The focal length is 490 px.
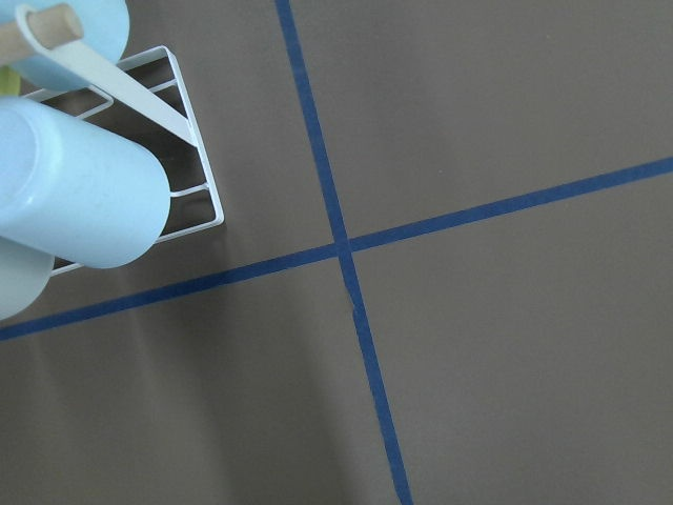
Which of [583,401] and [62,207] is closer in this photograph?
[62,207]

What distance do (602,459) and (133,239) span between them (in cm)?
33.4

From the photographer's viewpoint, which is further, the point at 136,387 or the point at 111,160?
the point at 136,387

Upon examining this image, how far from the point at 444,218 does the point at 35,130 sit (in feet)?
0.804

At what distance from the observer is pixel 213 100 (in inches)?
13.85

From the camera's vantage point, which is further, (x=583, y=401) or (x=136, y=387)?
(x=136, y=387)

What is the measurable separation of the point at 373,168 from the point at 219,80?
12.9 cm

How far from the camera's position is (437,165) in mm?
341

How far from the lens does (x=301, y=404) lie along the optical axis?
1.138 ft

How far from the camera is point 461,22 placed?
340 mm

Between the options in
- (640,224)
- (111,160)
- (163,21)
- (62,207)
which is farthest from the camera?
(163,21)

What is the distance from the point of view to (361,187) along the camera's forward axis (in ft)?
1.130

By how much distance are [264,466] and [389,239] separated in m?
0.186

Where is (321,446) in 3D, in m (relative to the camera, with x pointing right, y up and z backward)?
(-0.012, -0.139, -0.346)

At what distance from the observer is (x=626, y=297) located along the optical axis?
0.332m

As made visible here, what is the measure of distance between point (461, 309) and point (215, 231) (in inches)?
7.23

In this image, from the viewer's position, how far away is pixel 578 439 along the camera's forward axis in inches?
13.13

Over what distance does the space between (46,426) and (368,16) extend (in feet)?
1.249

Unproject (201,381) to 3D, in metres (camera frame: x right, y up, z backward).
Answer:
(-0.099, -0.094, -0.352)

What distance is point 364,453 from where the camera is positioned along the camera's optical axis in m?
0.344

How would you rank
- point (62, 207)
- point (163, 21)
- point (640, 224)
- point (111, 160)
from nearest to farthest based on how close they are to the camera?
1. point (62, 207)
2. point (111, 160)
3. point (640, 224)
4. point (163, 21)

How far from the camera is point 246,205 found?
350mm

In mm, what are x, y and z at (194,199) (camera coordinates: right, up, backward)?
(-104, 37, -351)
